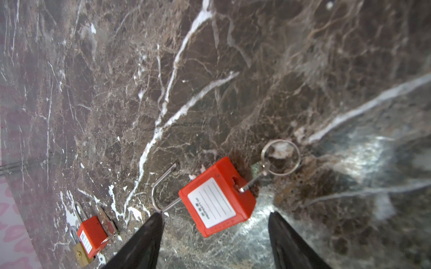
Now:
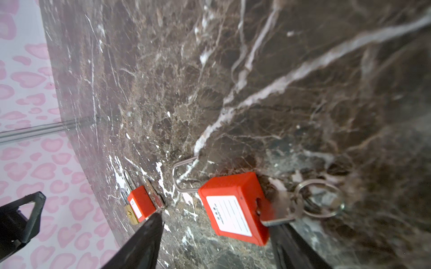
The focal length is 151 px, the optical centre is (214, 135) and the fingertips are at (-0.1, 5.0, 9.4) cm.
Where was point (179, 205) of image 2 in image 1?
[130, 225]
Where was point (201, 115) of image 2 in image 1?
[142, 135]
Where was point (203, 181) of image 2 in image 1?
[147, 192]
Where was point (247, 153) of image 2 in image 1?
[174, 159]
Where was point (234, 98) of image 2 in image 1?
[161, 120]
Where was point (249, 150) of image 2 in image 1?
[174, 157]
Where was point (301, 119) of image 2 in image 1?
[197, 129]
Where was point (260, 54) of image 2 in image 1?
[172, 92]
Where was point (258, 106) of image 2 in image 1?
[175, 124]
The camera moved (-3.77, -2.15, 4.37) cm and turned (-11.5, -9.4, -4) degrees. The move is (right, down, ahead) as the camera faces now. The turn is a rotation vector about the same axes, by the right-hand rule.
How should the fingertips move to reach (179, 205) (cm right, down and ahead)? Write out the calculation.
Same point in image 1: (130, 225)
Lens distortion: small
Without the rotation = (130, 225) rotated by (11.5, 9.4, 4) degrees = (161, 179)
Parallax in y = 179 - 205 = -26 px
Pixels from centre = 179 - 135 = 44 px
Depth = (focal length * move down - pixels from centre * move ahead) / parallax = (151 * (-2.15) - 44 * 4.37) / (-26) = (-324.65 - 192.28) / (-26) = -516.93 / (-26) = 19.9 cm
Right of the camera ~ -4.6 cm
Down from the camera ~ 8.7 cm
Offset = (right, down, depth) - fingertips = (-4.6, 8.7, 19.9) - (-0.1, 5.0, 9.4) = (-4.5, 3.7, 10.5) cm
Between the fingers? no
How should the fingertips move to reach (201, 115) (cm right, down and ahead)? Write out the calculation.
Same point in image 1: (142, 135)
Lens distortion: small
Without the rotation = (142, 135) rotated by (11.5, 9.4, 4) degrees = (170, 101)
Parallax in x = 170 - 201 = -31 px
Pixels from centre = 170 - 214 = -44 px
Depth = (focal length * move right - pixels from centre * move ahead) / parallax = (151 * (-3.77) - (-44) * 4.37) / (-31) = (-569.27 - (-192.28)) / (-31) = -376.99 / (-31) = 12.2 cm
Right of the camera = (x - centre x) * depth / focal length = (201 - 214) * 12.2 / 151 = -1.1 cm
Down from the camera = (y - centre y) * depth / focal length = (115 - 135) * 12.2 / 151 = -1.6 cm
Offset = (right, down, depth) - fingertips = (-1.1, -1.6, 12.2) - (-0.1, 5.0, 9.4) = (-1.0, -6.6, 2.8) cm
Between the fingers? no
